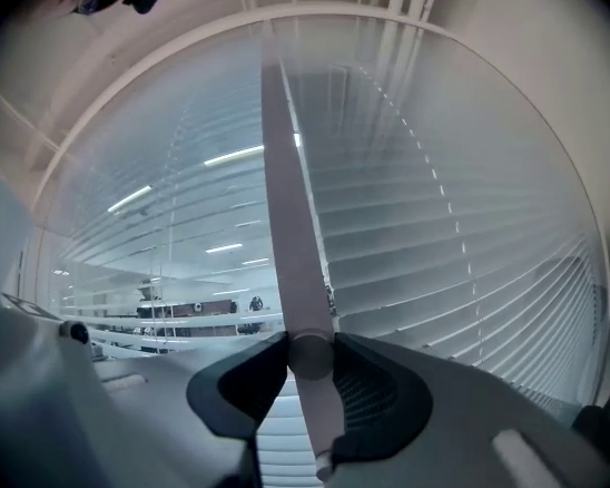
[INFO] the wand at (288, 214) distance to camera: 115 millimetres
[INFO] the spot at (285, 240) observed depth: 111 millimetres
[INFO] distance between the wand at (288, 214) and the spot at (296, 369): 101 millimetres
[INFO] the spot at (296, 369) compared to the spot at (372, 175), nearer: The spot at (296, 369)
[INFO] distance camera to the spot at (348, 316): 144 millimetres
